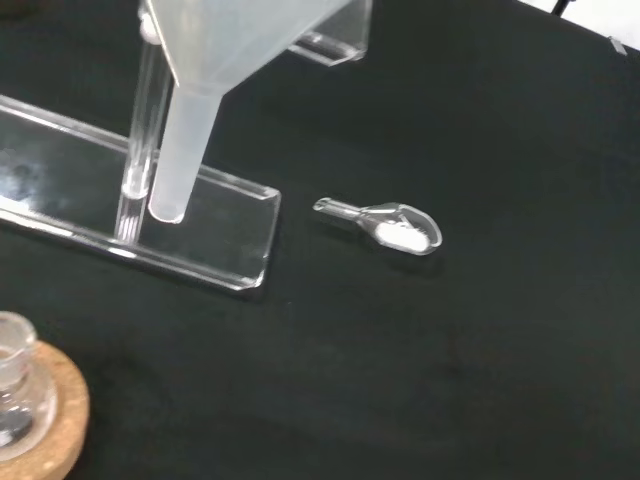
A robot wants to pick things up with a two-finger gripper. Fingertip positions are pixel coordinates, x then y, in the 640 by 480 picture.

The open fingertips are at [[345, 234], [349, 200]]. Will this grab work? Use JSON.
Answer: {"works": true}

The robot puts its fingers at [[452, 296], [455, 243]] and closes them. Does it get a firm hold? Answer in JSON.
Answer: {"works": false, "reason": "misses"}

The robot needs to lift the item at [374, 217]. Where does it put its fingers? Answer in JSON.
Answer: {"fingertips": [[354, 237], [356, 200]]}

